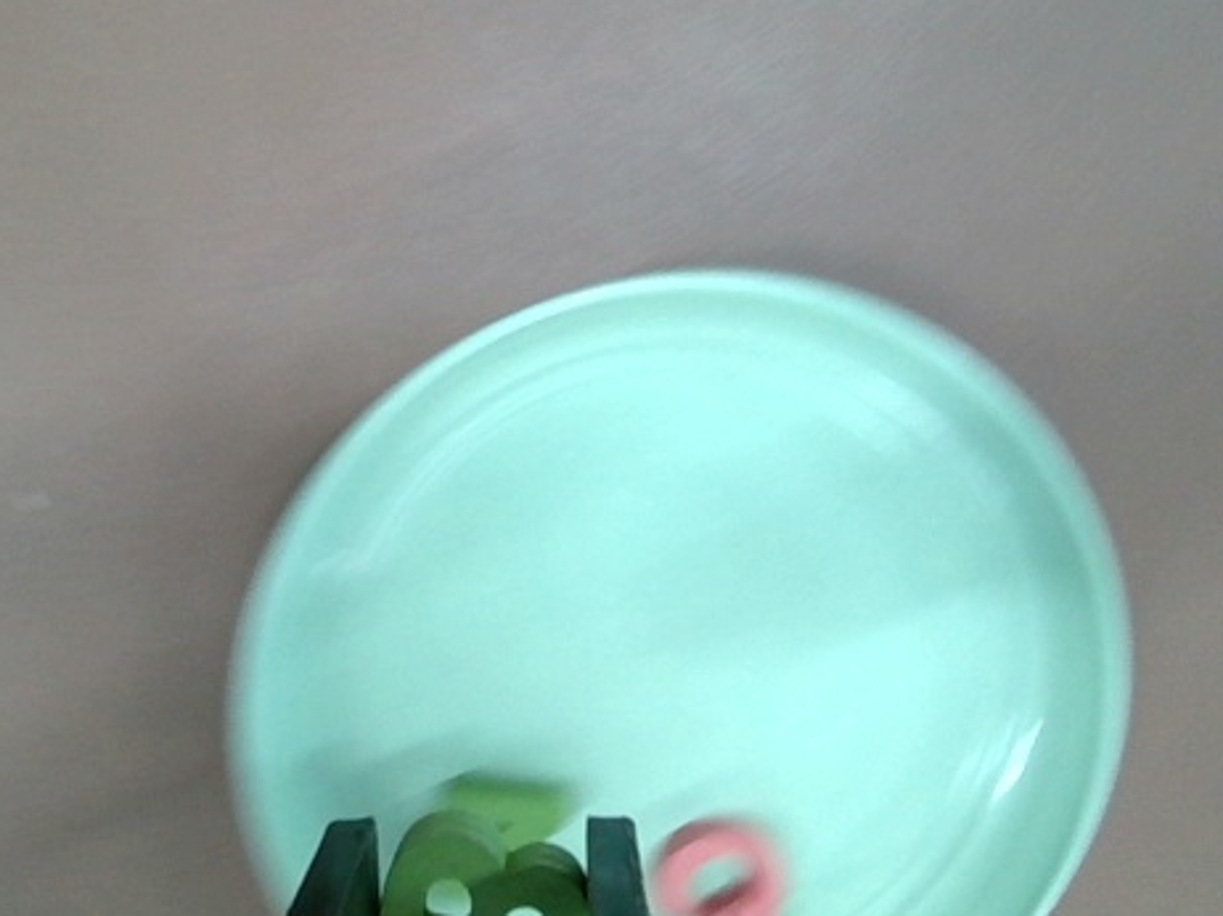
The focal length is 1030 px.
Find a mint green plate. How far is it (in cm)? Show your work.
Location: (694, 546)
Edge pixels: (273, 541), (1126, 691)
Apparent size = sqrt((1126 - 273)^2 + (691 - 541)^2) = 866 px
Real size: about 19.2 cm
Depth = focal length * real size / apparent size = 1030 * 19.2 / 866 = 22.8 cm
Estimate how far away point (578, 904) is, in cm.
14.6
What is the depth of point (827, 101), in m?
0.227
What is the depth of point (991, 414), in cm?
22.1
